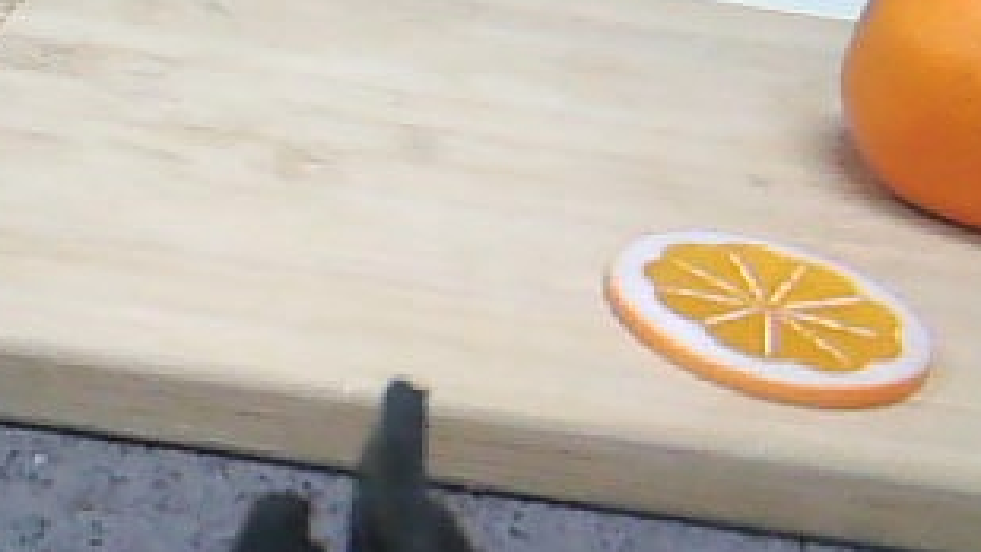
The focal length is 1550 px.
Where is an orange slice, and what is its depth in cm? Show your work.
Pixel: (766, 318)
Edge pixels: (611, 272), (928, 367)
Span in pixels = √((928 - 611)² + (367 - 272)²) = 331 px
True span ≈ 5.7 cm
Depth = focal length · true span / span in pixels = 1550 · 5.7 / 331 = 26.7 cm
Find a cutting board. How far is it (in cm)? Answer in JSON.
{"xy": [166, 182], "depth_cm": 30.6}
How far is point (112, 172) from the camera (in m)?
0.306
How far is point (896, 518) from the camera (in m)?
0.254
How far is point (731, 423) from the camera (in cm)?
25.5
